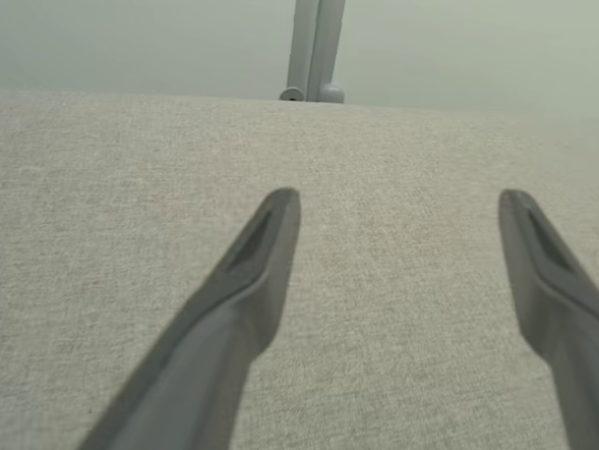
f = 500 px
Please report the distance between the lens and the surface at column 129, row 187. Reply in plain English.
From the lens, the surface at column 129, row 187 is about 284 mm away.
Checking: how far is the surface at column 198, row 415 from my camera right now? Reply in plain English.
The estimated depth of the surface at column 198, row 415 from the camera is 68 mm.
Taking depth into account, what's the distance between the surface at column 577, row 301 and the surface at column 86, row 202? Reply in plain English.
From the surface at column 577, row 301 to the surface at column 86, row 202 it is 249 mm.
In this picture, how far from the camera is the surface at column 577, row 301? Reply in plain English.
The distance from the camera to the surface at column 577, row 301 is 72 mm.
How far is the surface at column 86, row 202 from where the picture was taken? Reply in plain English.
The surface at column 86, row 202 appears at a camera distance of 271 mm.
